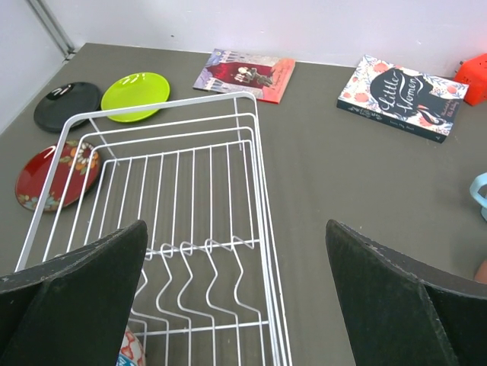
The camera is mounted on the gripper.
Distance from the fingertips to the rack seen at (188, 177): 395 mm.
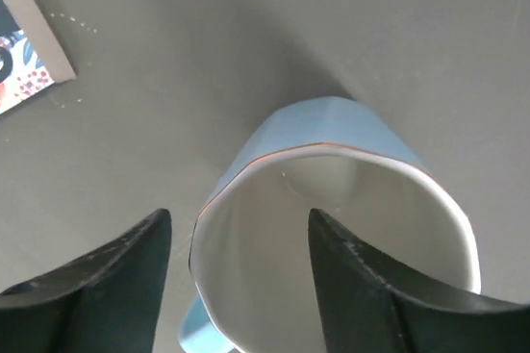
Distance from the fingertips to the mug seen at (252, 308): 35 mm.
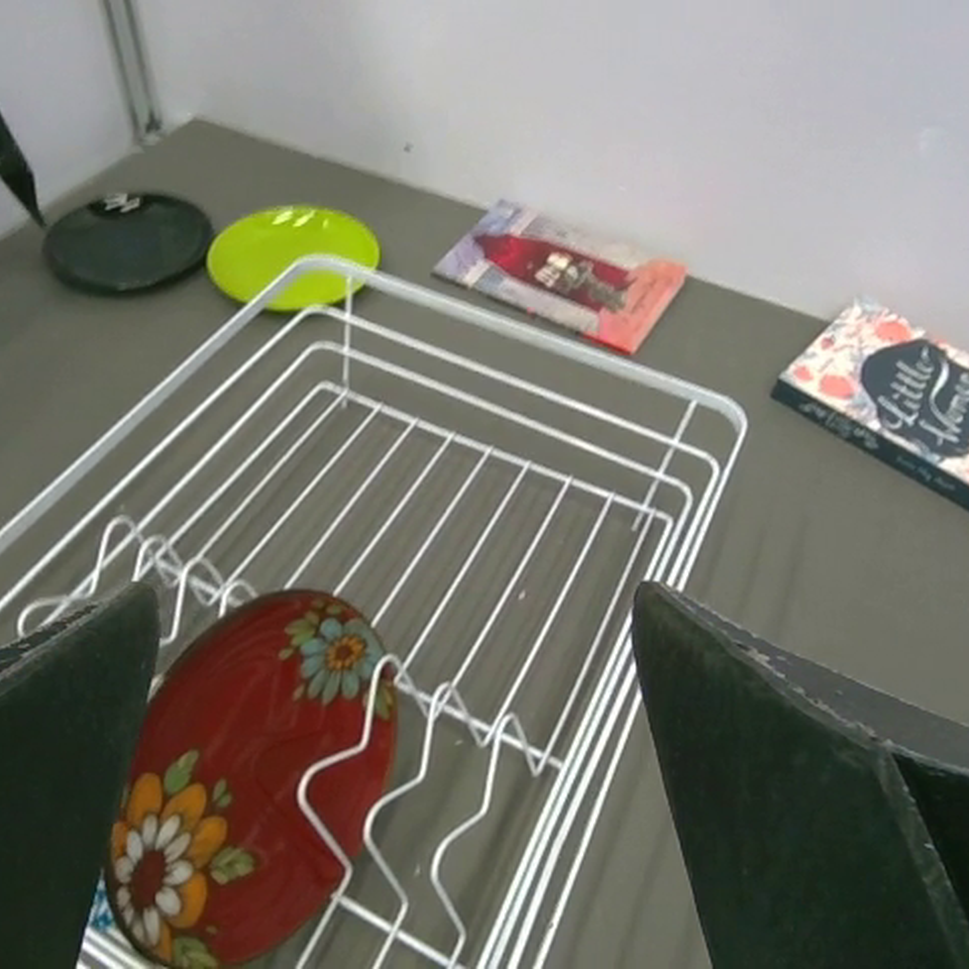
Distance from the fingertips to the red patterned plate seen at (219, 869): 241 mm.
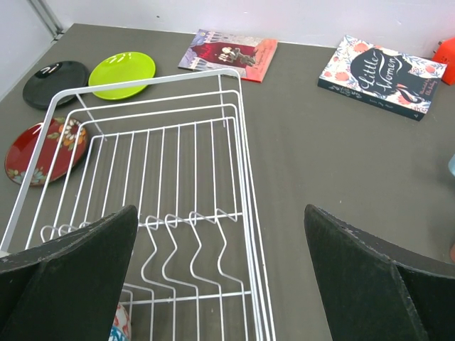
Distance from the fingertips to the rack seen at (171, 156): 374 mm.
